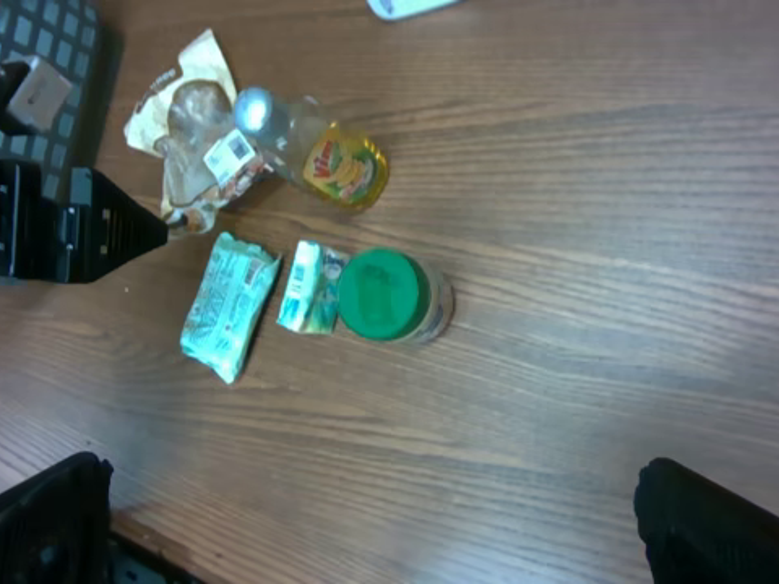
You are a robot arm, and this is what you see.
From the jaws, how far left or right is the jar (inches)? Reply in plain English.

Maybe 0.2 inches to the right.

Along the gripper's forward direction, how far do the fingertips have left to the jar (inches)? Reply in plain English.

10.1 inches ahead.

